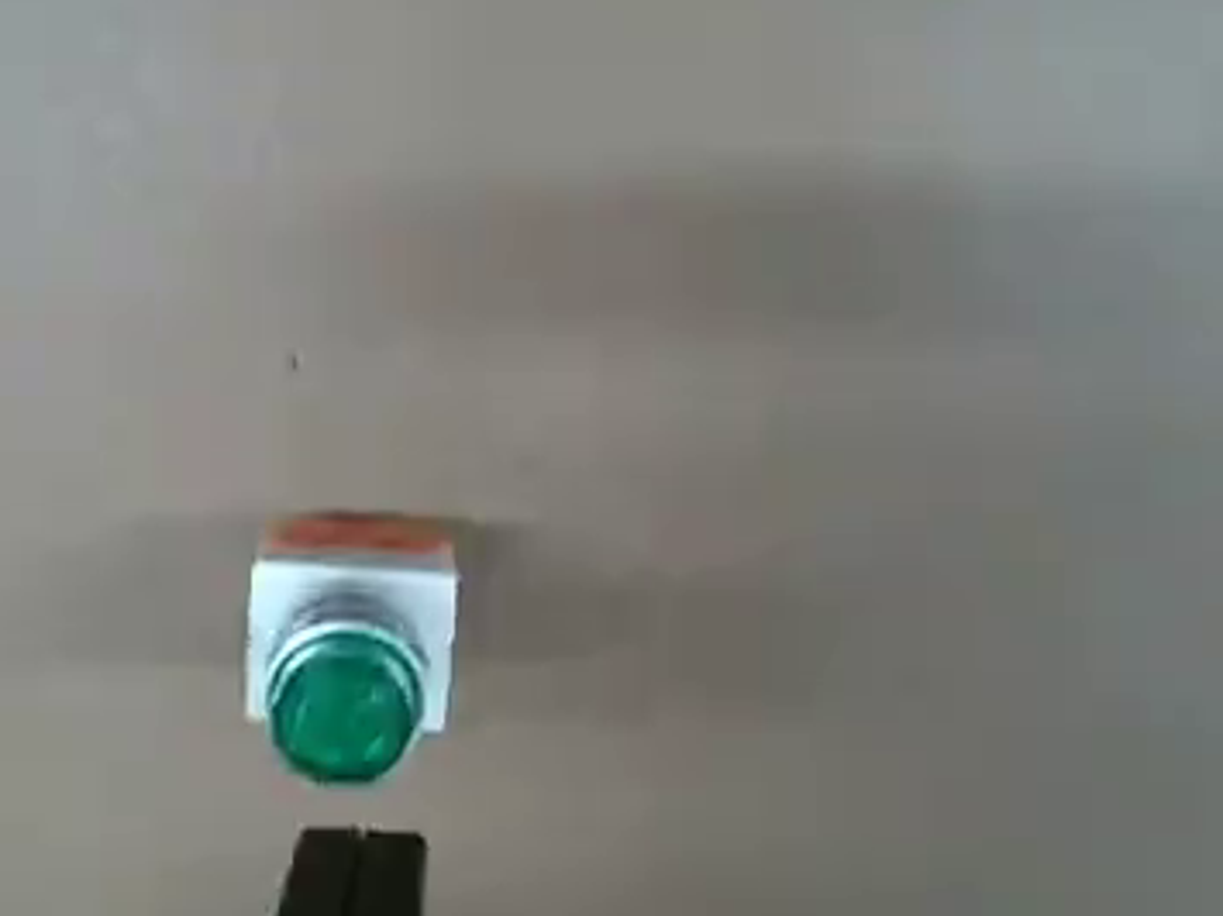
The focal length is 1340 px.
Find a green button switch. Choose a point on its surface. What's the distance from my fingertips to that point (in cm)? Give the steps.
Where the fingertips would meet: pixel (365, 903), depth ≈ 15.6 cm
Green button switch: pixel (349, 683), depth ≈ 21.2 cm
Forward = object depth - fingertip depth = 21.2 - 15.6 = 5.6 cm
Right of the fingertips ≈ -0.5 cm
Down from the fingertips ≈ -1.7 cm
Straight-line distance = sqrt(forward^2 + right^2 + down^2) = sqrt(5.6^2 + (-0.5)^2 + (-1.7)^2) = 5.9 cm
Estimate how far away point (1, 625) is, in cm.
28.2
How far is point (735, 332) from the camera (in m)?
0.274
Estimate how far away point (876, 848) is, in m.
0.299
